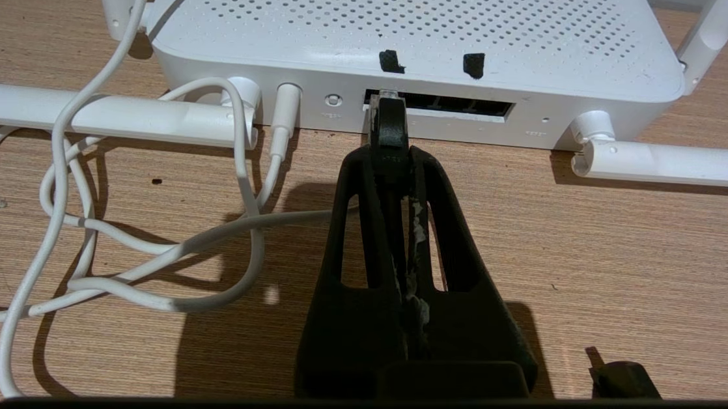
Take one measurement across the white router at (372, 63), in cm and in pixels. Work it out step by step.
Real span ≈ 21.6 cm
Edges: (160, 63), (710, 63)
Span in pixels = 710 - 160 = 550 px
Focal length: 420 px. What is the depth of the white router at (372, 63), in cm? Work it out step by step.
Distance = focal length * real span / span in pixels = 420 * 21.6 / 550 = 16.5 cm
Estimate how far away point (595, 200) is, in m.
0.167
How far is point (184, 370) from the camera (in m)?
0.122
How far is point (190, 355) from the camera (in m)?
0.124
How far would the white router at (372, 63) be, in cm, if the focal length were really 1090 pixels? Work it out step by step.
Distance = focal length * real span / span in pixels = 1090 * 21.6 / 550 = 42.8 cm
